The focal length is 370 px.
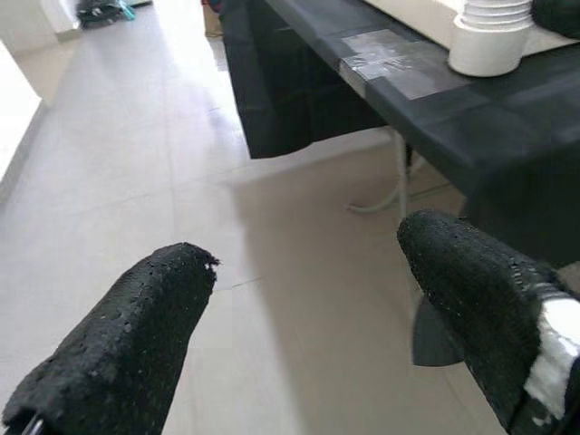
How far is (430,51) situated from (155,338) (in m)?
0.365

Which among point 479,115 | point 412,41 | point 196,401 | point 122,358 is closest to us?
point 122,358

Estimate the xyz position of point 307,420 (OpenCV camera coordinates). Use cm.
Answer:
(2.8, 44.0, 79.3)

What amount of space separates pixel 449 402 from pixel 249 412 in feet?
1.416

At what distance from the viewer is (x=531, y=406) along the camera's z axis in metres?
0.061

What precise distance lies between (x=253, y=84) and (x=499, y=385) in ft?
3.244

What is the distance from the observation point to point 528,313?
0.059 metres

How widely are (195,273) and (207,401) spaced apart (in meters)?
0.876

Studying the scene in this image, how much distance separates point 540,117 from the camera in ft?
0.833

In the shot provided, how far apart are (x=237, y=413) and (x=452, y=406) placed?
1.520ft

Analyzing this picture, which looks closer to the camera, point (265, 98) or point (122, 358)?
point (122, 358)

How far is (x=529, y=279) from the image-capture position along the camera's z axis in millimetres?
61

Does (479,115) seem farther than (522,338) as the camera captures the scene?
Yes

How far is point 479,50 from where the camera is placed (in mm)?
276

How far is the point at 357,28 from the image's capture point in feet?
1.350

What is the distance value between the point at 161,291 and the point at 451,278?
61 mm

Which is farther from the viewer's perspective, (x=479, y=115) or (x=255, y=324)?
(x=255, y=324)

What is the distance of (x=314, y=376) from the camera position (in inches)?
33.61

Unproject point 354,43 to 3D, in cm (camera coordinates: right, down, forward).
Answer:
(6.3, -18.3, 38.6)

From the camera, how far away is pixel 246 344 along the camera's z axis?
0.934 metres

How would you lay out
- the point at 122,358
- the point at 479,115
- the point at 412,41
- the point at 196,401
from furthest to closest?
the point at 196,401 → the point at 412,41 → the point at 479,115 → the point at 122,358

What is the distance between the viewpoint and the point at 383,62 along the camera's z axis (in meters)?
0.348

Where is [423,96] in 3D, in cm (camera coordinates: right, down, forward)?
(10.3, -9.7, 29.4)
